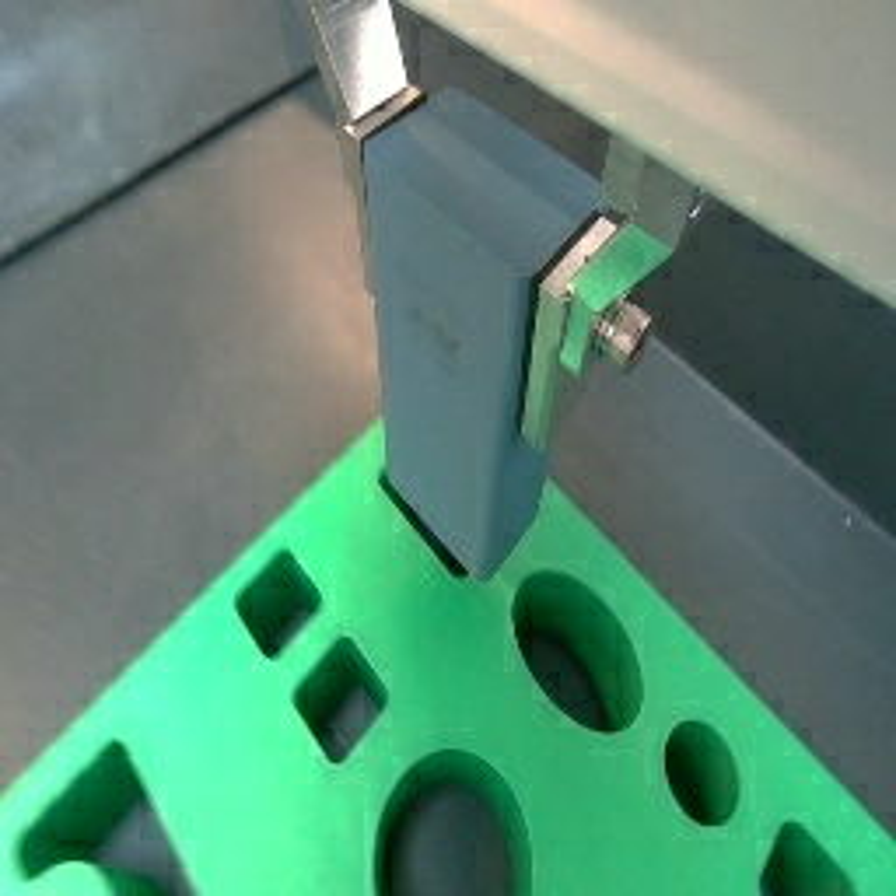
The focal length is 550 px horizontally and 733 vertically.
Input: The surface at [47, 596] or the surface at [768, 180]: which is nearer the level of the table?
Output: the surface at [47, 596]
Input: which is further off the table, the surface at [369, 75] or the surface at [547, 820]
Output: the surface at [369, 75]
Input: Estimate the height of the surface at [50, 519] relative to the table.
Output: approximately 0.0 centimetres
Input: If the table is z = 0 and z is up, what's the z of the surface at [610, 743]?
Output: approximately 5.0 centimetres
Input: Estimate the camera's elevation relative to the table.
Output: approximately 25.8 centimetres
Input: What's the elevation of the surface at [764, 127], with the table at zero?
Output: approximately 22.1 centimetres
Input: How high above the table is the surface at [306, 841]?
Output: approximately 5.0 centimetres
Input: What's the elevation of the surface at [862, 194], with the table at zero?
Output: approximately 22.0 centimetres
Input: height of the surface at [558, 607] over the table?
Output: approximately 2.6 centimetres
